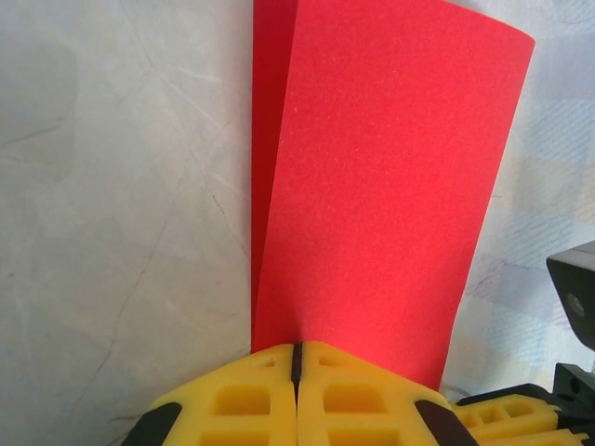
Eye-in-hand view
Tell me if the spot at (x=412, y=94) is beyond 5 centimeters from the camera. yep
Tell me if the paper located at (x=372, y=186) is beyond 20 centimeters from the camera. nope
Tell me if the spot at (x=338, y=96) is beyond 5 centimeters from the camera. yep
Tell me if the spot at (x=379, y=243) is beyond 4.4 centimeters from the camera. yep
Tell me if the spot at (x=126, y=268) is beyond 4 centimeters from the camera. yep
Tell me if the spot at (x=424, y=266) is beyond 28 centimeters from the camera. nope
